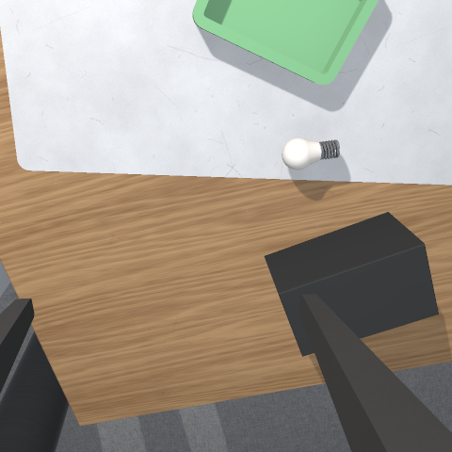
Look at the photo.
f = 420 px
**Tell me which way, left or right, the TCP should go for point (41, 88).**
Left.

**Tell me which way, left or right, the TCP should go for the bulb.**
Right.

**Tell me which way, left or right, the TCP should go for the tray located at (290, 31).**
Right.

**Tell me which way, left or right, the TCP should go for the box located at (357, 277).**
Right.

